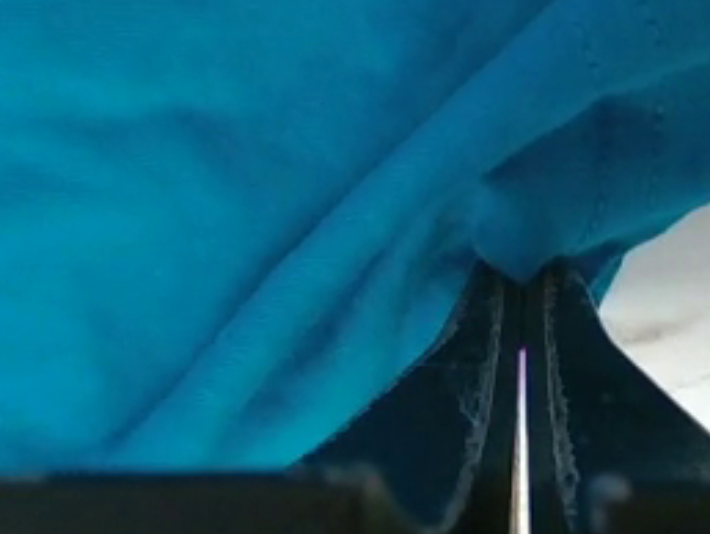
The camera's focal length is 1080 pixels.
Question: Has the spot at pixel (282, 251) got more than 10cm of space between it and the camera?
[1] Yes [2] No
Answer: 1

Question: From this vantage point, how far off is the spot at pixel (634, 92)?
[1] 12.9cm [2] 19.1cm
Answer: 1

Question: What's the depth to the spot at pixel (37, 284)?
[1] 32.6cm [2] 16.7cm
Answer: 2

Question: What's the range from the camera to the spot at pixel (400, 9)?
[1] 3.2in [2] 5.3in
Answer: 2

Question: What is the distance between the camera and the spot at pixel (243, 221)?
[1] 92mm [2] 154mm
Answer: 2

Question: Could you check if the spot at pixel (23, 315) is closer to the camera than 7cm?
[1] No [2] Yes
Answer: 1

